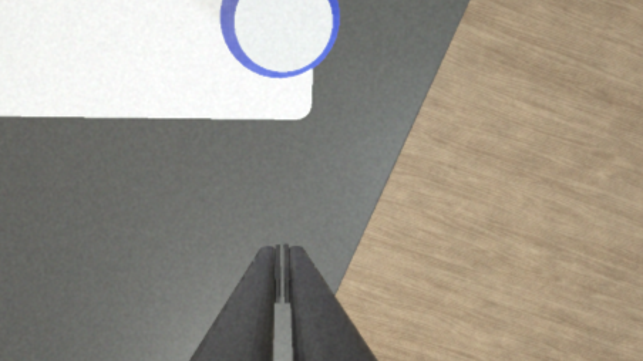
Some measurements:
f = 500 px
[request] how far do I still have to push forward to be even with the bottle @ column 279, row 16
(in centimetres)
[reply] 5.8cm
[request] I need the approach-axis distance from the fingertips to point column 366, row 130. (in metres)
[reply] 0.201m
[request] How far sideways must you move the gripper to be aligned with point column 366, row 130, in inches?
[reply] 2.1in right
